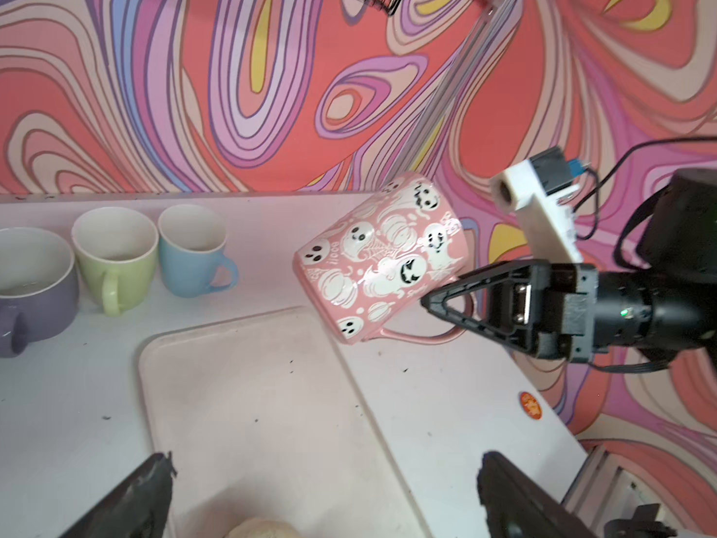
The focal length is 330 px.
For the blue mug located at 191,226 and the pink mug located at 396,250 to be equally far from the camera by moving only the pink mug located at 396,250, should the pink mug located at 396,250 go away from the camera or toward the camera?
away from the camera
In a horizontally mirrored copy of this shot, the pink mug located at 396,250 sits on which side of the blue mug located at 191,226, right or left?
left
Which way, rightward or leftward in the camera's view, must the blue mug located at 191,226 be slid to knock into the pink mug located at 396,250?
rightward
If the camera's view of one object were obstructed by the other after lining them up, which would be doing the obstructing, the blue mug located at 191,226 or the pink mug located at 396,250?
the pink mug
